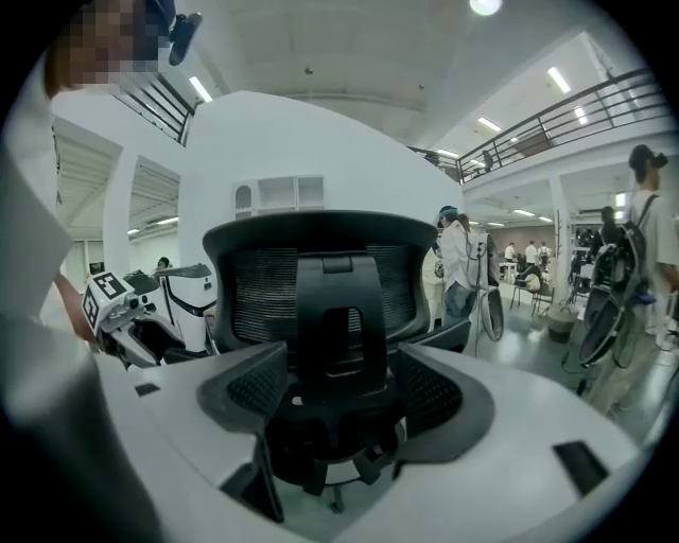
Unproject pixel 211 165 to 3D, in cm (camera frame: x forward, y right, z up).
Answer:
(150.7, -162.4, 128.1)

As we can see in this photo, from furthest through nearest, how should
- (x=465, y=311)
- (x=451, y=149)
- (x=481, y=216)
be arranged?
(x=451, y=149) → (x=481, y=216) → (x=465, y=311)

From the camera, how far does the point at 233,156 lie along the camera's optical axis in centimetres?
150.7

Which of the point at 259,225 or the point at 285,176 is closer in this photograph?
the point at 259,225

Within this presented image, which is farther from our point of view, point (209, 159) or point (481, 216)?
point (481, 216)

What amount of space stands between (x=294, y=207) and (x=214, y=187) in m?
1.128

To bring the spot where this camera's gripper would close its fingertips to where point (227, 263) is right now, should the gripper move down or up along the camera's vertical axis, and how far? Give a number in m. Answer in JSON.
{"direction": "up", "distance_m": 0.056}

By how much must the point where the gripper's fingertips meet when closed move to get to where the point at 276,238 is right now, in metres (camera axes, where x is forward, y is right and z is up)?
(0.011, -0.042, 0.075)

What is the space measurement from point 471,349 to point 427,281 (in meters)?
0.994

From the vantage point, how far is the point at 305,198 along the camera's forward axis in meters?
1.596

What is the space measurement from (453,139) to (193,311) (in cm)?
823.8

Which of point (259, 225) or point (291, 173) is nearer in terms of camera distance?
point (259, 225)

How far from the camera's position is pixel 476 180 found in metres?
3.128

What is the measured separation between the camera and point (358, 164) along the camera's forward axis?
1695 millimetres

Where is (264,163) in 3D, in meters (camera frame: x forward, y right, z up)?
(1.536, -0.848, 1.168)

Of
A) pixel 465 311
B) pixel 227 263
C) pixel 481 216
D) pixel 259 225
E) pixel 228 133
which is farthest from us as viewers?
pixel 481 216

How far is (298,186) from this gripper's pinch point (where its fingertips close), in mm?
1751

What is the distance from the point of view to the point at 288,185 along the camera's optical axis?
1.540 metres

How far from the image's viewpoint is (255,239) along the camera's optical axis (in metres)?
0.118

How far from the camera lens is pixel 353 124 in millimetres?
1652

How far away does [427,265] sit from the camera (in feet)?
6.227

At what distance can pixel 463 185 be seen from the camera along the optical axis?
360.9 centimetres

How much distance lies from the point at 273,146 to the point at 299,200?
78.9 cm

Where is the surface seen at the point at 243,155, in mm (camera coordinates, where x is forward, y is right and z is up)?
(1511, -1145, 1329)

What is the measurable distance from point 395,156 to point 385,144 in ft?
0.655

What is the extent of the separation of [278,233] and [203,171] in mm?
2523

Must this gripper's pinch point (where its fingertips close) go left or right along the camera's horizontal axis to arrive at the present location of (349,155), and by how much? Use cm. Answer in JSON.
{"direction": "right", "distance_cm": 12.4}
